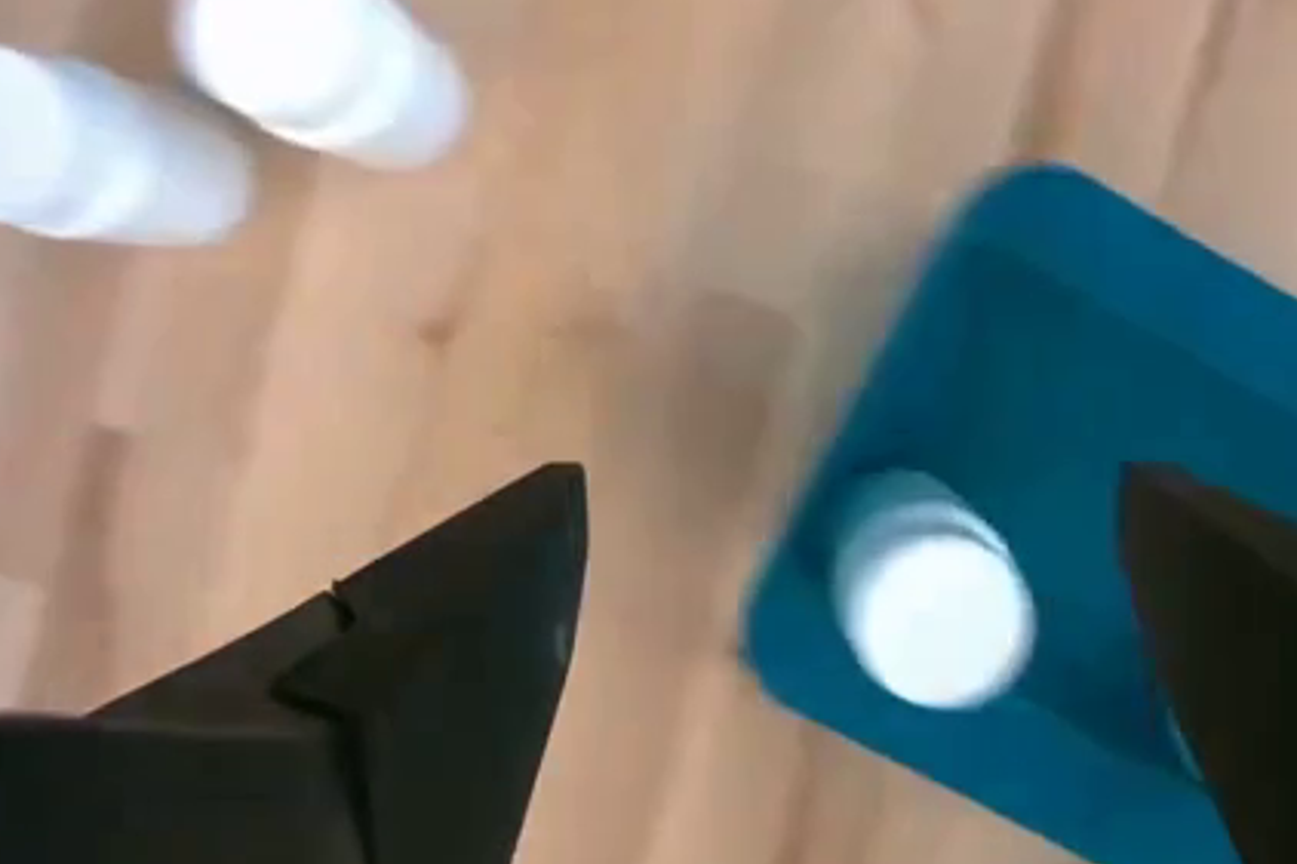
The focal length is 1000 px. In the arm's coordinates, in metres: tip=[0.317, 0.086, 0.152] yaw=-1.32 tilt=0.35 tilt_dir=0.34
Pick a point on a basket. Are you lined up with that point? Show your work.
Basket: pixel (1261, 413)
Going straight down, the gripper lands at: (836, 407)
Error right in the picture ≈ 0.116 m
Error up in the picture ≈ -0.002 m
Picture right, in the arm's axes = (cos(yaw), sin(yaw)) = (cos(-1.32), sin(-1.32)) = (0.248, -0.969)
Picture up, in the arm's axes = (-sin(yaw), cos(yaw)) = (0.969, 0.248)
Move = error right × picture right + error up × picture up = 0.116 × (0.248, -0.969) + (-0.002) × (0.969, 0.248) = (0.027, -0.113) m
Target = tip + move = (0.317, 0.086) + (0.027, -0.113) = (0.344, -0.027) m
Length of the move = √(0.027² + (-0.113)²) = 0.116 m
Lined up (within 0.02 m)? 0.116 ≥ 0.02, so no
